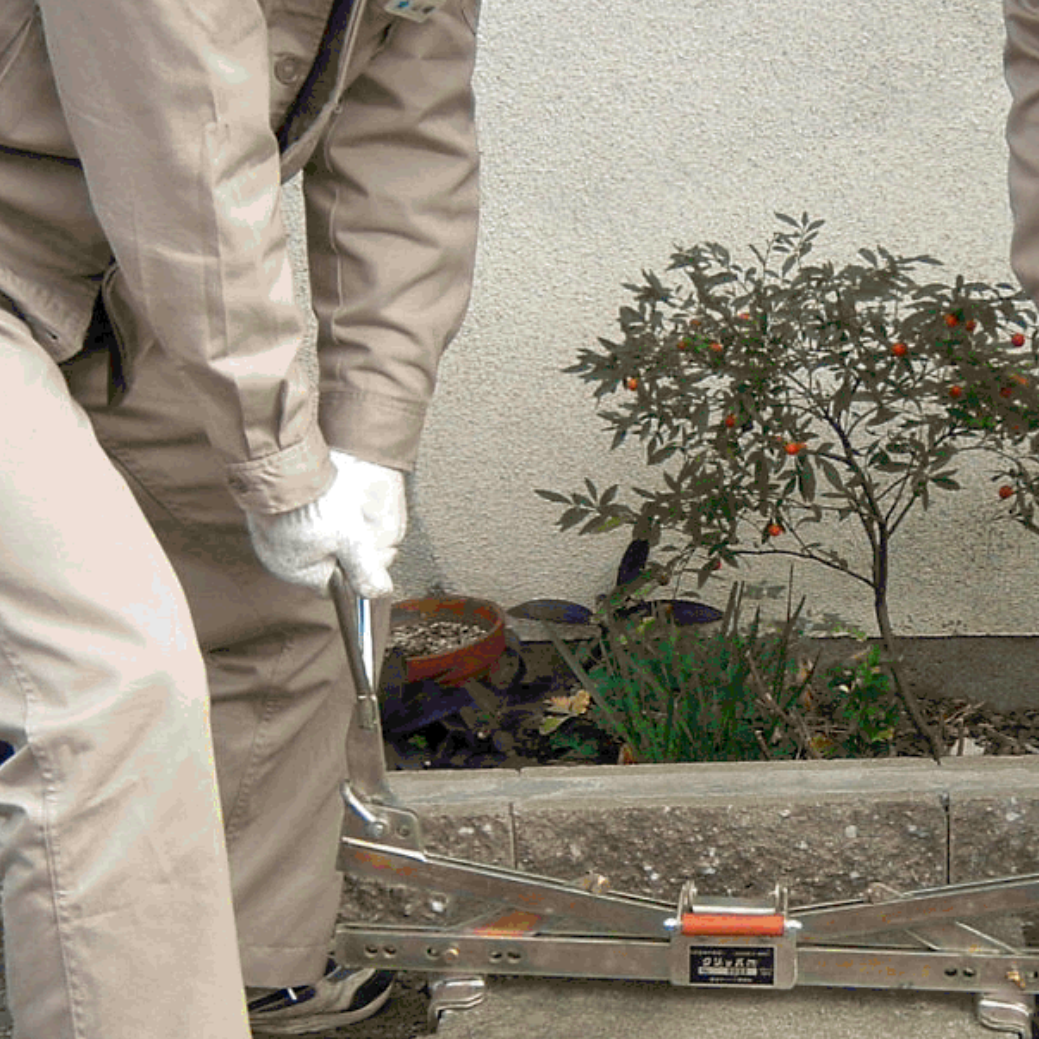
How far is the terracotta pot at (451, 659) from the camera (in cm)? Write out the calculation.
Opposite edges: (389, 640), (507, 640)
Real size ≈ 23.0 cm
Size in the image = 507 - 389 = 118 px
Focal length ≈ 1830 px
Distance = focal length · real size / size in the image = 1830 · 23.0 / 118 = 356.7 cm
